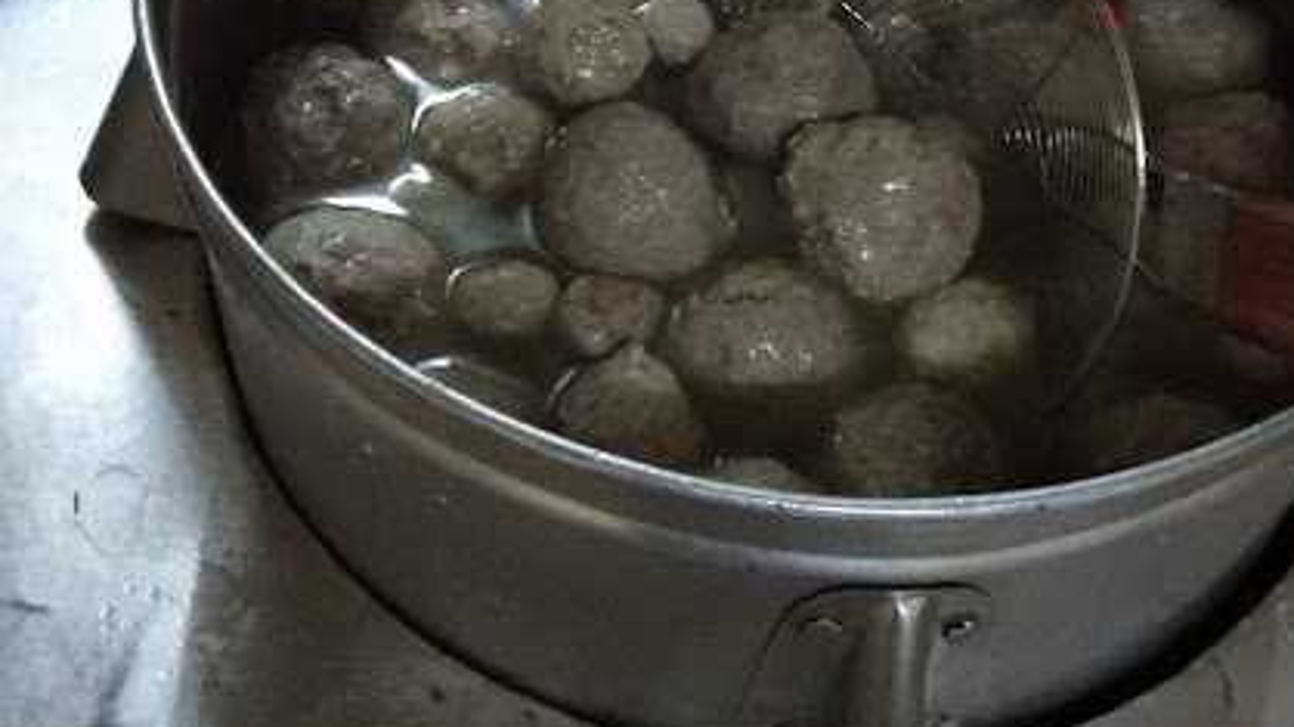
How wide is the meatball at <769, 341>, for grasping purposes in centimetres?
=> Approximately 6.0cm
Between the pot handle at <865, 722> and the pot rim at <667, 474>, how far is it in centimetres?
=> Approximately 9.7cm
What depth does the camera see the pot rim at in centimetres?
=> Approximately 67.3cm
Can you tell how far the meatball at <769, 341> is from the camera in centimetres?
=> Approximately 82.8cm
